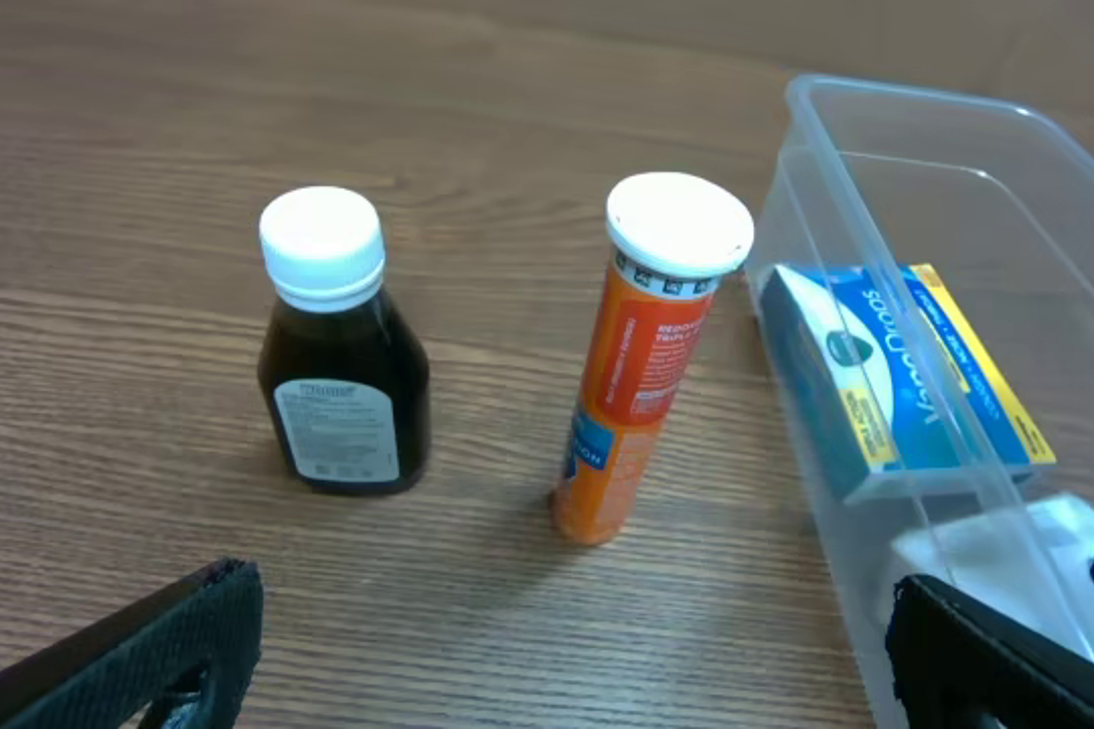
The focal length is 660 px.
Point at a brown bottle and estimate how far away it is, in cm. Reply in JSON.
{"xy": [343, 361], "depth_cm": 18.6}
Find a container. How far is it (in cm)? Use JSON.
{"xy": [932, 179], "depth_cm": 34.1}
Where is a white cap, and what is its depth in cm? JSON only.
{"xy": [321, 229], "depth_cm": 16.5}
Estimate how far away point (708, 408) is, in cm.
29.0
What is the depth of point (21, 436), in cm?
23.5
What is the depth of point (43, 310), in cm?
27.4
